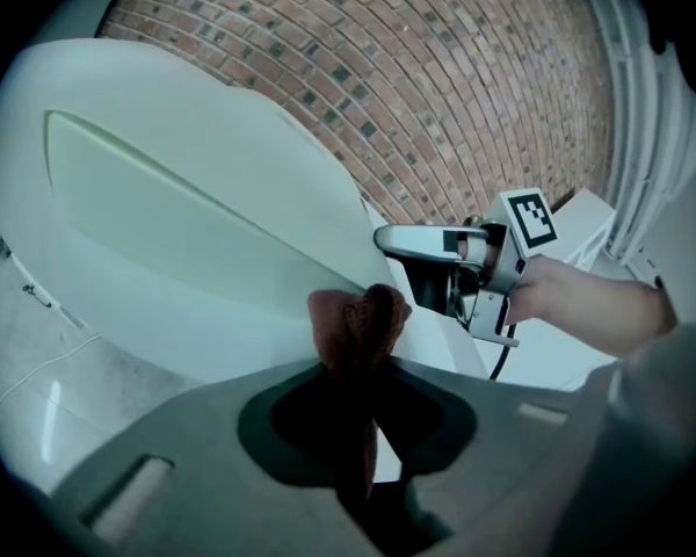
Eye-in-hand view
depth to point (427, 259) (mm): 155
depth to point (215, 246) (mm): 64
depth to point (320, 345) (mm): 92
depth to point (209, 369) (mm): 70
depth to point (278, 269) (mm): 83
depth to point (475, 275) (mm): 148
